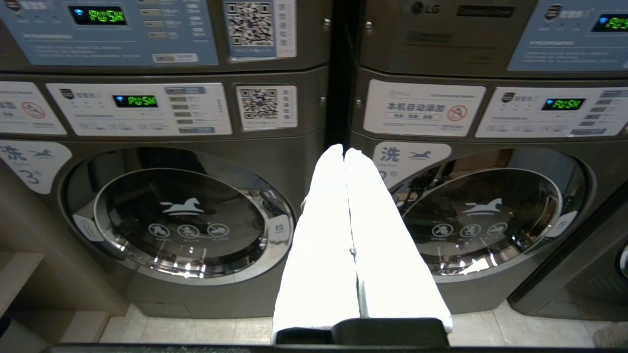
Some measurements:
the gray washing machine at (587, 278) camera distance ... 1.014 meters
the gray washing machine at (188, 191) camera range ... 0.732 meters
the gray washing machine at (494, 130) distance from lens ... 0.595 meters
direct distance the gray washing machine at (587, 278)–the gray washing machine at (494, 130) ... 0.786 meters
